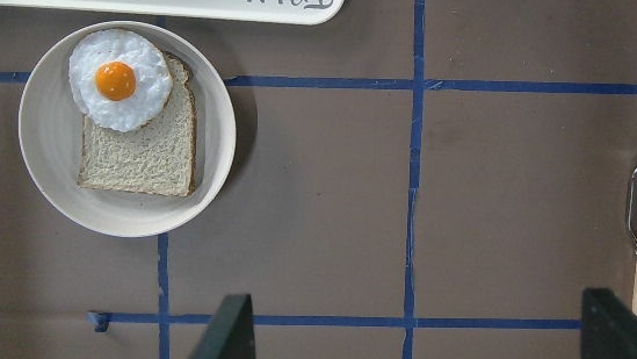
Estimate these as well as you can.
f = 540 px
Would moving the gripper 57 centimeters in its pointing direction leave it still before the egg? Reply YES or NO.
NO
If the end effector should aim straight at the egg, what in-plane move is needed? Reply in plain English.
23.8 centimeters left and 5.7 centimeters up in the gripper's own frame.
